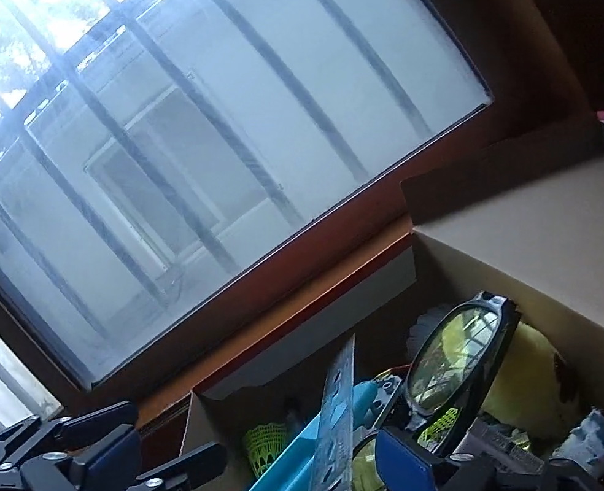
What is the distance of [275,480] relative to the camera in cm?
23.6

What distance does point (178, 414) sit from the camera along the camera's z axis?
43.6 cm

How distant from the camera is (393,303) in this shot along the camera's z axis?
374mm

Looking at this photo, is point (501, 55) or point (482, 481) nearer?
point (482, 481)

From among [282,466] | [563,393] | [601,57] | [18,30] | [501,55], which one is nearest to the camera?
[563,393]

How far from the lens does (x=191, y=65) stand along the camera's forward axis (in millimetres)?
598

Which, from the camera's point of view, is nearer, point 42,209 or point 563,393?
point 563,393

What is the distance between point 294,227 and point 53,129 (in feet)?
1.29

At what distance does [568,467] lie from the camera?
0.258 ft

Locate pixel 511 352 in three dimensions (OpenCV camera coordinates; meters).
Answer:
(0.093, 0.044, 0.183)

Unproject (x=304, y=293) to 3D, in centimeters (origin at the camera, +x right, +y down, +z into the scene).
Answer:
(0.2, 5.1, 48.6)

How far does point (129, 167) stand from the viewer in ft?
2.05

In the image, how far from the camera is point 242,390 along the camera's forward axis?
1.249 feet

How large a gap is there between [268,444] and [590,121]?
429 mm

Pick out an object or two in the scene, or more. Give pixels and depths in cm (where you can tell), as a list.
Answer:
- cardboard box (562,264): 21.5 cm
- blue case (285,479): 23.7 cm
- clear ruler (332,449)

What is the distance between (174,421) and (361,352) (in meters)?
0.21

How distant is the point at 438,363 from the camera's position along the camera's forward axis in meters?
0.18

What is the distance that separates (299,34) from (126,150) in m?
0.29
